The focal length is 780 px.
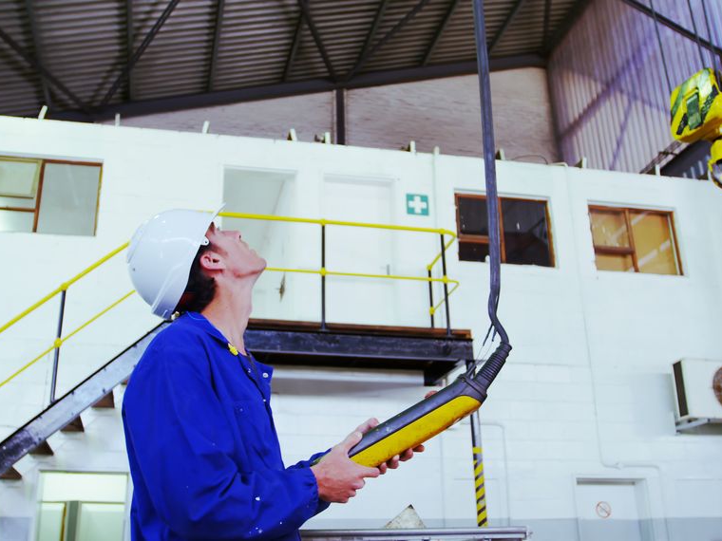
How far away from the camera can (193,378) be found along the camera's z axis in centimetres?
176

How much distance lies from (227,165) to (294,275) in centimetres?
164

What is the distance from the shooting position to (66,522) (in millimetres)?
9290

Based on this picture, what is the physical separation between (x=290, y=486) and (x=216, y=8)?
12179 millimetres

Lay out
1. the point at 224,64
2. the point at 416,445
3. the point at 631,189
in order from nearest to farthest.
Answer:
the point at 416,445
the point at 631,189
the point at 224,64

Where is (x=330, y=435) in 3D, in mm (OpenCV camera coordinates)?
(-343, 1823, 8611)

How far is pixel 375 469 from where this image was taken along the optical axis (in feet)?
6.04

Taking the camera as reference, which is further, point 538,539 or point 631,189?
point 631,189

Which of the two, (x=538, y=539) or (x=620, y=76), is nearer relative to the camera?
(x=538, y=539)

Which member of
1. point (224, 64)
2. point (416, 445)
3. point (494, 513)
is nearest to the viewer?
point (416, 445)

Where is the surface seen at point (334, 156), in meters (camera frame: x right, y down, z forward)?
(-0.34, -1.50, 10.19)

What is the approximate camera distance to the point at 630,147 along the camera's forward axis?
14264mm

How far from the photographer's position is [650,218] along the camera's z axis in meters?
11.2

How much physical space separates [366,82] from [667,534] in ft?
33.4

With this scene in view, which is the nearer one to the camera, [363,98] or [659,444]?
[659,444]

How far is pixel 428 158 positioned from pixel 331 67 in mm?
5265

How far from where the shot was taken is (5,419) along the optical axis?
806 cm

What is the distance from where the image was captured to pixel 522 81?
57.3ft

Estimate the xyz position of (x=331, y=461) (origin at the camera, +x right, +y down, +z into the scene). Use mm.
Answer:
(-70, 445, 1808)

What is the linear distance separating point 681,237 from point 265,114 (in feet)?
25.9

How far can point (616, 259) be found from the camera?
10844 mm

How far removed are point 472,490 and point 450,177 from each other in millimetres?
4069

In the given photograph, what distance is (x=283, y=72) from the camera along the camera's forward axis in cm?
1492
